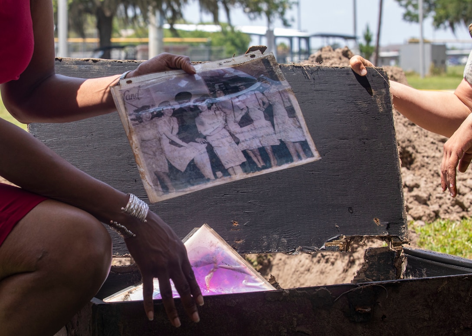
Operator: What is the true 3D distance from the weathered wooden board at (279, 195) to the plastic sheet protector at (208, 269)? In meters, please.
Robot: 0.20
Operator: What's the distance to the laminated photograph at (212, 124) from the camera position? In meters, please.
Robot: 0.98
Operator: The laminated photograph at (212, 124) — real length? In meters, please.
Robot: 0.25
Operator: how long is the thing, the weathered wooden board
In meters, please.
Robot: 0.70
